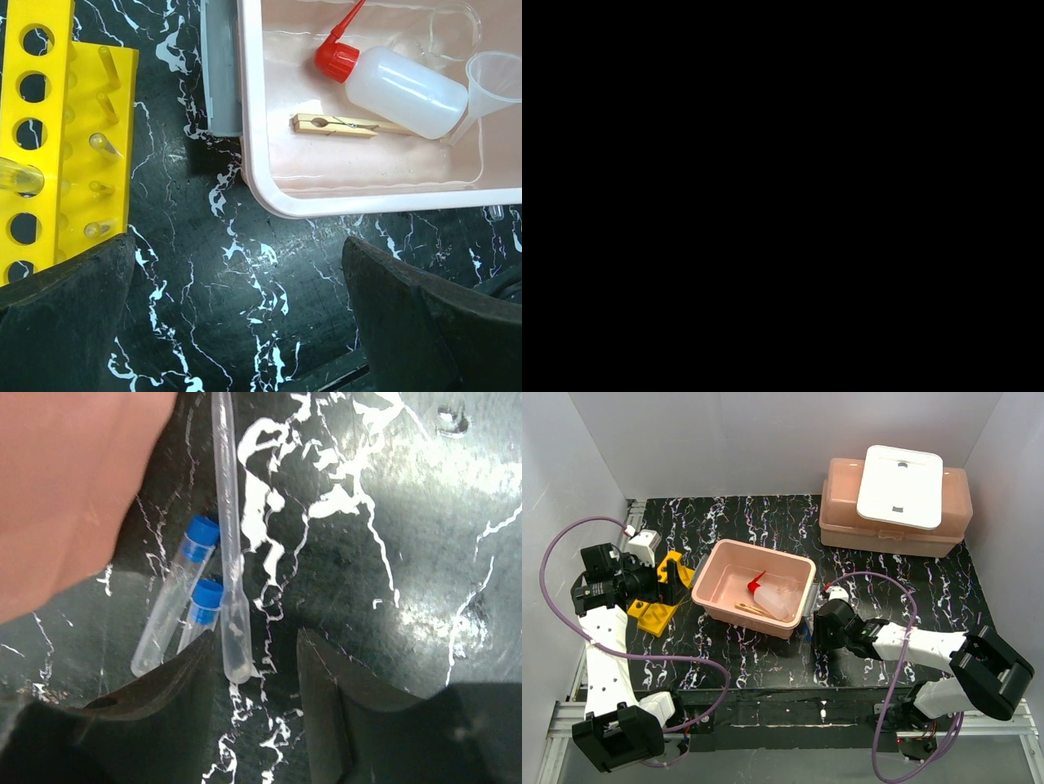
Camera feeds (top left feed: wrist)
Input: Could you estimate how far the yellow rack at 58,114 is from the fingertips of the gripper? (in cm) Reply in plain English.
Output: The yellow rack at 58,114 sits 16.8 centimetres from the gripper's fingertips.
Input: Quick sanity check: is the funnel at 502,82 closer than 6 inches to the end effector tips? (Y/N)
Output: N
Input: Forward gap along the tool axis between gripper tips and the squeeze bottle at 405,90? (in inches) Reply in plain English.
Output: For the fingertips to be even with the squeeze bottle at 405,90, the arm must advance 8.4 inches.
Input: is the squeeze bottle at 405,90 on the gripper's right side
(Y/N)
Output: Y
